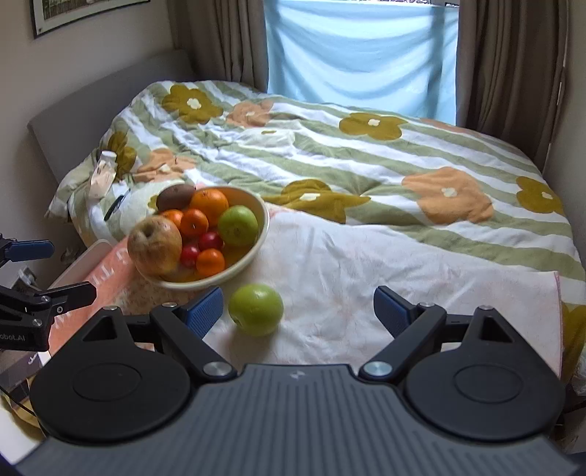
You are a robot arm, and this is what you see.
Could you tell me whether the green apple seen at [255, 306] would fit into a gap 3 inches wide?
yes
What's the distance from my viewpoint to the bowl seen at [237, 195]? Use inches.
16.6 inches, roughly.
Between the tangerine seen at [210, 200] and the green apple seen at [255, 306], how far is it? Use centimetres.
Around 18.8 centimetres.
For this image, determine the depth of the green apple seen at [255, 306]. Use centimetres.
Maybe 25.0 centimetres.
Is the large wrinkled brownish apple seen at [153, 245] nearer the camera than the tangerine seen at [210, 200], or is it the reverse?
The large wrinkled brownish apple is nearer.
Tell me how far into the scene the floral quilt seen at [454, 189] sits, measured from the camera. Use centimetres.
Estimated at 71.3 centimetres.
